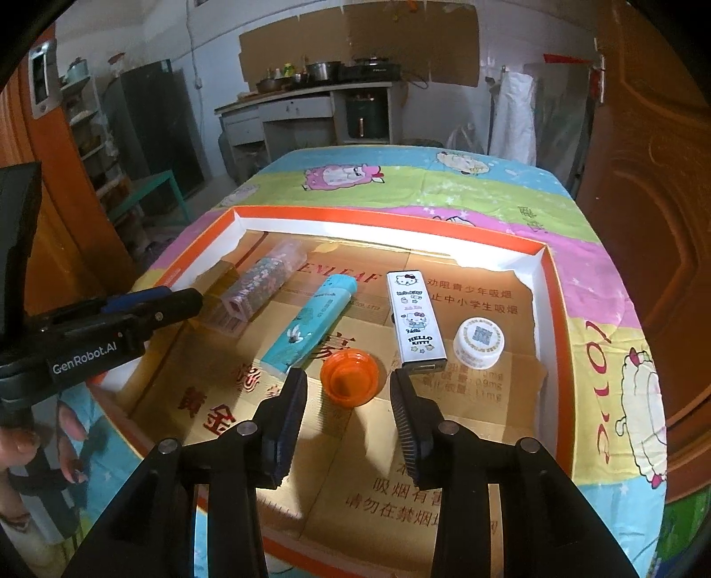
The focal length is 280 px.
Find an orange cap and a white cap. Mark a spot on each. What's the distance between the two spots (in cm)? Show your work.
Orange cap: at (349, 374), depth ≈ 14.1 cm
White cap: at (480, 338), depth ≈ 14.2 cm
Gap across the image ≈ 7.6 cm
Depth gap = 14.2 − 14.1 = 0.1 cm
Straight-line distance = √(gap across the image² + depth gap²) = √(7.6² + 0.1²) = 7.6 cm
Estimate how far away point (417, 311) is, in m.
0.161
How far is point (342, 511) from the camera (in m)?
0.105
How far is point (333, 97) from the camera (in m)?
1.199
